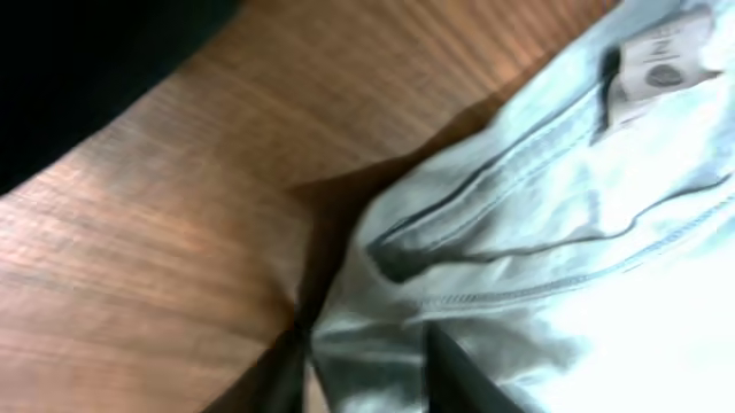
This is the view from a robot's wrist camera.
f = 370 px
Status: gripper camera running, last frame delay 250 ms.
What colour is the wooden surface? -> The wooden surface is brown.
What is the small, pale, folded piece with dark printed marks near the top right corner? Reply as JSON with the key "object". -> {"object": "fabric label"}
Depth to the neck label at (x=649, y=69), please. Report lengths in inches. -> 3.1
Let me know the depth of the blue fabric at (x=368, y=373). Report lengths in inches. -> 4.0
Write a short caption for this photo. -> A crumpled piece of stitched cloth with a small tag lies on a wooden surface.
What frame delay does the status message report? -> 250 ms
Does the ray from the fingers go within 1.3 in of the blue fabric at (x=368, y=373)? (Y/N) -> Y
